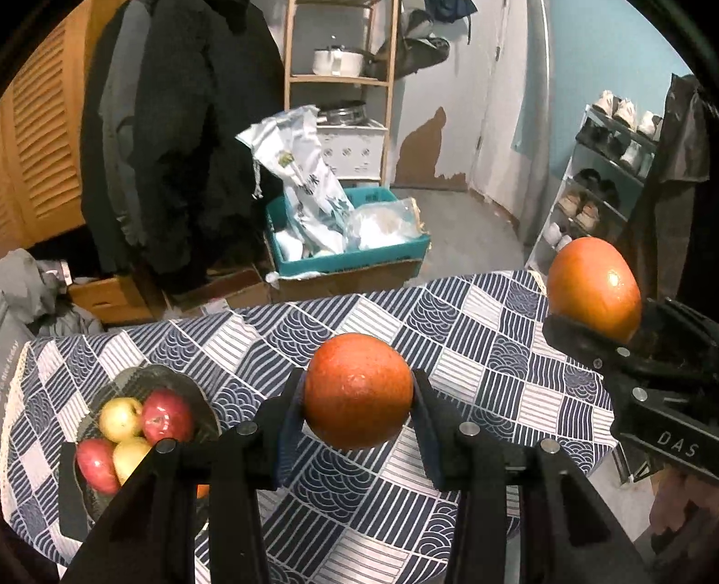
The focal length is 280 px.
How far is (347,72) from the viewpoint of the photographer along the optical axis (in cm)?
60.9

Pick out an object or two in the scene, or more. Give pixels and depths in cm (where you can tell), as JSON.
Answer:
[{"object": "shoe rack", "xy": [600, 185]}, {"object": "patterned tablecloth", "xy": [472, 341], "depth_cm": 41.8}, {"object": "wooden shelf", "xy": [339, 80], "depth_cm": 60.2}, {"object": "teal crate", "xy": [348, 254], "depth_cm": 56.5}, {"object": "larger orange", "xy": [594, 289], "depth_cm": 9.7}, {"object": "dark bowl", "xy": [174, 382], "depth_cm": 28.8}]

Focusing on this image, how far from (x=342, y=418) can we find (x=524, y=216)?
1652 millimetres

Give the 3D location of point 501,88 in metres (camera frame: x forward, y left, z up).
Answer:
(1.259, -0.892, 1.293)

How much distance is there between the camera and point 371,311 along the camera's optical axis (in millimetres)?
419

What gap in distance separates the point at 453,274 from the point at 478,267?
163mm

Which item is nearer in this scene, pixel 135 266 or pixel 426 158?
pixel 135 266

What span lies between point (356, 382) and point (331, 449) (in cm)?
24.0

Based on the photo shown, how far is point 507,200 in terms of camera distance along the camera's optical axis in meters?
1.59

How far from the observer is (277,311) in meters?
0.40

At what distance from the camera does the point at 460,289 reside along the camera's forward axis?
473 millimetres

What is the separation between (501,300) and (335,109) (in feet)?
2.33

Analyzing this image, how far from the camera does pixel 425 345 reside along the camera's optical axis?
0.41 meters

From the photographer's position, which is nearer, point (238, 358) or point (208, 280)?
point (238, 358)

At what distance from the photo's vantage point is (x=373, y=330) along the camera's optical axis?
0.41 meters

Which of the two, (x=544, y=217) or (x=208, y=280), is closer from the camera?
(x=208, y=280)

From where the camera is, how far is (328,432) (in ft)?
0.29

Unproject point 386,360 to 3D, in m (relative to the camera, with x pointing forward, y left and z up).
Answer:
(0.097, -0.009, -0.024)
